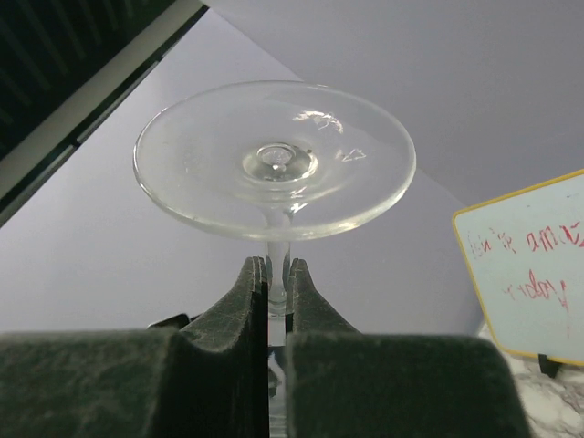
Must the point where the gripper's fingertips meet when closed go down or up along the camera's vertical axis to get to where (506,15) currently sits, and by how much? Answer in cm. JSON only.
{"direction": "up", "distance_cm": 29.3}

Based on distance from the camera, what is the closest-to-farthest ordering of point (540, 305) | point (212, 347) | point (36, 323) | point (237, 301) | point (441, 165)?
point (212, 347) < point (237, 301) < point (540, 305) < point (36, 323) < point (441, 165)

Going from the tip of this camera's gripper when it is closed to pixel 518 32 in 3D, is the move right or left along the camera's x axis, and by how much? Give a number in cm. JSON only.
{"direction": "right", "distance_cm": 31.0}

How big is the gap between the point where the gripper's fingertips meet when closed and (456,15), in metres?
0.532

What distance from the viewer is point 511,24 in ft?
1.562

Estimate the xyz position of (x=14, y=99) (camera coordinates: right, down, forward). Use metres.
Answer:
(-1.652, -0.717, 2.079)

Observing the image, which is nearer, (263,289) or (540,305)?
(263,289)

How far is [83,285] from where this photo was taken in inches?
26.34

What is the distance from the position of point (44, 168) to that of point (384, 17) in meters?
2.686

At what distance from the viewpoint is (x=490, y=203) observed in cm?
62.0

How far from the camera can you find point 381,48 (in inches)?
24.80

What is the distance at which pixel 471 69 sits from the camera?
56.5 centimetres

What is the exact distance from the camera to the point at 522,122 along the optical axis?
595 mm

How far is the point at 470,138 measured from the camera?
69.3cm

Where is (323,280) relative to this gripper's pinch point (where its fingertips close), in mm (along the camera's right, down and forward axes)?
(68, 108, 627)

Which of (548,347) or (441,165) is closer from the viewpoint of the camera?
(548,347)

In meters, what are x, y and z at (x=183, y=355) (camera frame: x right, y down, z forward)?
(-0.013, 0.016, 0.042)

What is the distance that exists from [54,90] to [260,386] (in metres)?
2.845

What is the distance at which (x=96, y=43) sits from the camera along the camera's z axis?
236.5cm

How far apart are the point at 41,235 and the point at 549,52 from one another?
2.904 ft

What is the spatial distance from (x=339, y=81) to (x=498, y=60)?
0.323 m

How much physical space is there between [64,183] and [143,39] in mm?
2501

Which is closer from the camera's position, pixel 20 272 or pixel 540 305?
pixel 540 305

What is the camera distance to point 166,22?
276.6 cm

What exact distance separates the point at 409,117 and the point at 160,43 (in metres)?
2.634

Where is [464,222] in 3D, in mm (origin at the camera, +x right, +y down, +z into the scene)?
(327, 1, 685)

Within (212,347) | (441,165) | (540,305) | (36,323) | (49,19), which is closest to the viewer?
(212,347)
